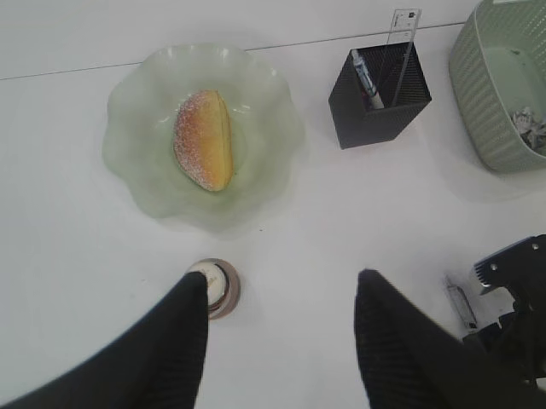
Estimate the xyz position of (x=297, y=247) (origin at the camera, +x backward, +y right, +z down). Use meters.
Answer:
(-0.491, 0.028, 0.066)

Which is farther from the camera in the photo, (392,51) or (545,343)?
(392,51)

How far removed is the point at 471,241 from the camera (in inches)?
20.01

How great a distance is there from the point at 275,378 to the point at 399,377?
0.402 meters

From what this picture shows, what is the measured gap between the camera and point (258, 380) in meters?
0.449

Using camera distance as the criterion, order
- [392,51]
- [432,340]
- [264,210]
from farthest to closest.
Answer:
[264,210] → [392,51] → [432,340]

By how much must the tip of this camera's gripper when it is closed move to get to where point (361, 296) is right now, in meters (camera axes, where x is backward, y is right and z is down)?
(0.010, 0.021, -0.004)

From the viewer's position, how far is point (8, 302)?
1.484 ft

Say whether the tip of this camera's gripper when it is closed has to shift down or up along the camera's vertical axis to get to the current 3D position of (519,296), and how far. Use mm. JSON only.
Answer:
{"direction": "down", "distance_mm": 52}

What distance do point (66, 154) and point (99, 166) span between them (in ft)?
0.135

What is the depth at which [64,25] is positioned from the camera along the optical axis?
1.797ft

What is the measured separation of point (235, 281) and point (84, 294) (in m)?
0.191

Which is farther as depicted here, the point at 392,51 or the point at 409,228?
the point at 409,228

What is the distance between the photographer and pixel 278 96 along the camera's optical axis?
1.621 ft

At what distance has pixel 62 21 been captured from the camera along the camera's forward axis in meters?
0.549

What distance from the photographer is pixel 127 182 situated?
0.443 meters

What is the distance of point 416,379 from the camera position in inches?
2.92

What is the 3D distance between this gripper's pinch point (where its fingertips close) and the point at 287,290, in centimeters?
36.5

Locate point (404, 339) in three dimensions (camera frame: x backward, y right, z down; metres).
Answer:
(-0.082, 0.025, 0.029)

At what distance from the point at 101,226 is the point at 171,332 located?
17.05 inches

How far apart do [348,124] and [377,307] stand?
408mm

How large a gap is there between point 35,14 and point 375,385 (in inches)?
24.54

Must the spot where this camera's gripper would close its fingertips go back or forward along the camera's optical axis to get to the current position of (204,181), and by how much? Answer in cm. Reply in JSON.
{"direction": "forward", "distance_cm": 34.0}

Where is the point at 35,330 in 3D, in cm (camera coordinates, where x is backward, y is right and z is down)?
(-44.7, -25.2, 14.7)

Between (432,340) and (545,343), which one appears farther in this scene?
(545,343)

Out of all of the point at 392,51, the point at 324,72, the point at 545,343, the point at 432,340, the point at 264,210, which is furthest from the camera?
the point at 324,72

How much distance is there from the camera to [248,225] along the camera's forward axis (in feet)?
1.620
